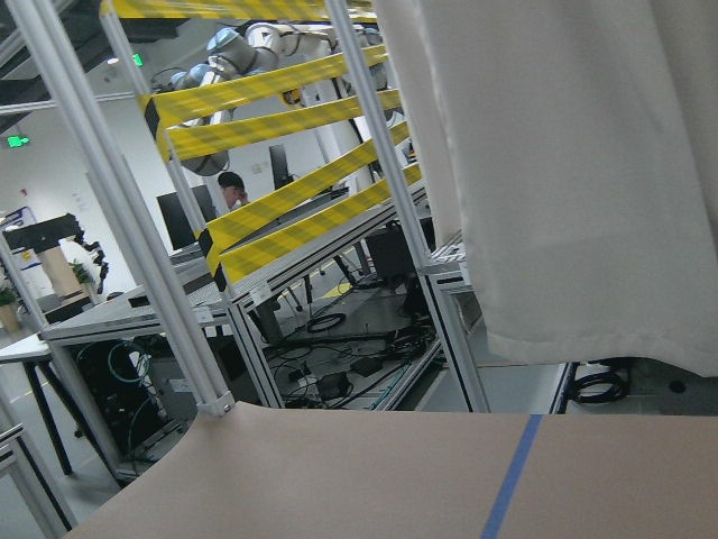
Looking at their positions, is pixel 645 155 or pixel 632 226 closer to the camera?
pixel 645 155

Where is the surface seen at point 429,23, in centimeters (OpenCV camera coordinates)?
(12.4, -44.2, 92.5)

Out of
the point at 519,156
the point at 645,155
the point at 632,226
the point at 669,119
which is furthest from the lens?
the point at 519,156

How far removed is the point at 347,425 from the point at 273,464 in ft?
0.27

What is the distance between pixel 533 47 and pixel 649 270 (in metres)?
0.42

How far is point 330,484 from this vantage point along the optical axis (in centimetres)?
45.3

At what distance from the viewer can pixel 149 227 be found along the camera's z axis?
592 mm

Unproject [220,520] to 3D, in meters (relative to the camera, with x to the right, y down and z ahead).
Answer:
(-0.121, 0.216, 0.452)

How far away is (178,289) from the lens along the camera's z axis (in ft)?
2.00

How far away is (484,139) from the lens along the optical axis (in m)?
0.96

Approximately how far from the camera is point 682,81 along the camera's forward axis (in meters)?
0.79

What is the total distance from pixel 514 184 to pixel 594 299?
0.26 meters

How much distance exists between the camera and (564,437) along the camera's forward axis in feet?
1.34

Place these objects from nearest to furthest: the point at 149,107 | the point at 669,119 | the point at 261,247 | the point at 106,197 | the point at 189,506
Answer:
the point at 189,506 < the point at 106,197 < the point at 669,119 < the point at 149,107 < the point at 261,247

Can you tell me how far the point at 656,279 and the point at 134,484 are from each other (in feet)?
2.76

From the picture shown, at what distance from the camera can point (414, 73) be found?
121.1 cm

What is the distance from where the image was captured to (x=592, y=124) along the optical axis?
0.86m

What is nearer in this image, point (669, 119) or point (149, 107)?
point (669, 119)

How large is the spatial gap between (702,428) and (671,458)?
4.0 cm

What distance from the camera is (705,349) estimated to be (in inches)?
33.21

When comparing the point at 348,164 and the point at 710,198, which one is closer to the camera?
the point at 710,198

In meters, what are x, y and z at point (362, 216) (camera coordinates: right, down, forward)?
(0.016, -0.237, 2.226)

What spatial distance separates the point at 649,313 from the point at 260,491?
29.94 inches
